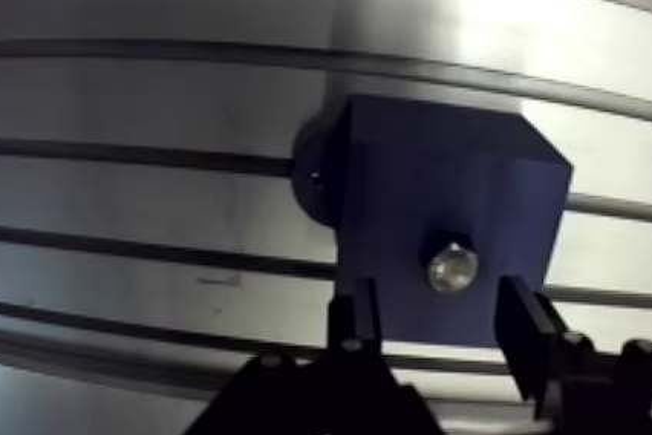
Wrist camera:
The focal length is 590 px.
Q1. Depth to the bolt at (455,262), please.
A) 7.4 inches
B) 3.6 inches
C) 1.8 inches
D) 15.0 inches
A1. A

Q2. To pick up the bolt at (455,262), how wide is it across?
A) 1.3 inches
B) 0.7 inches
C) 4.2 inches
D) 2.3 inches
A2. B

